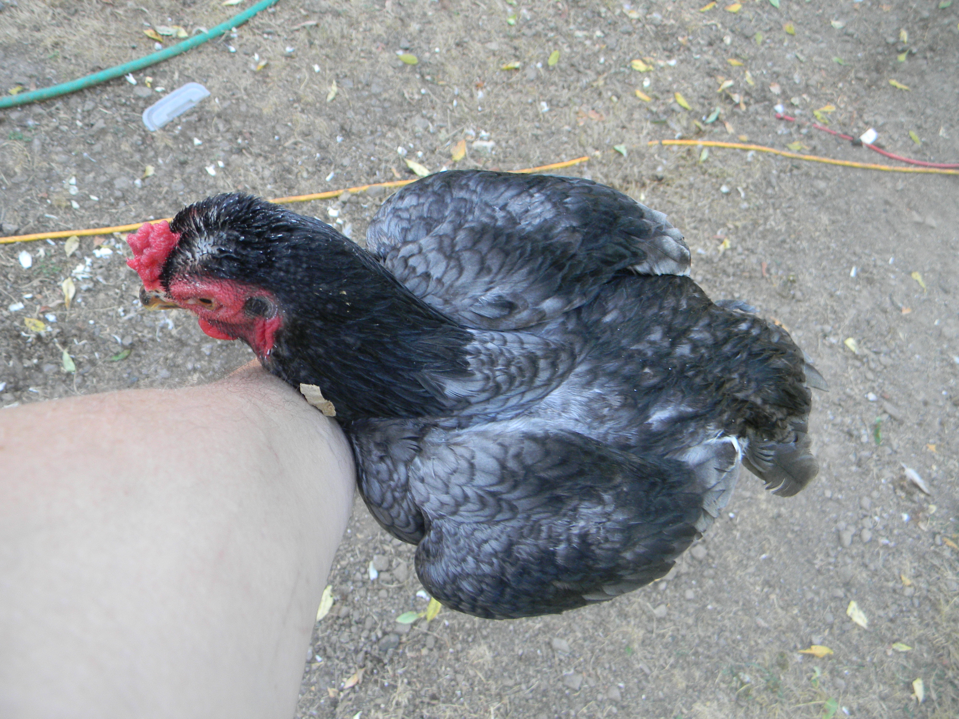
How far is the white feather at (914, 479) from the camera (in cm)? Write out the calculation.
Edges: (902, 464), (928, 494)
Real size ≈ 6.5 cm
Apparent size = √((928 - 902)² + (494 - 464)²) = 40 px
Focal length ≈ 780 px
Distance = focal length · real size / apparent size = 780 · 6.5 / 40 = 126.8 cm
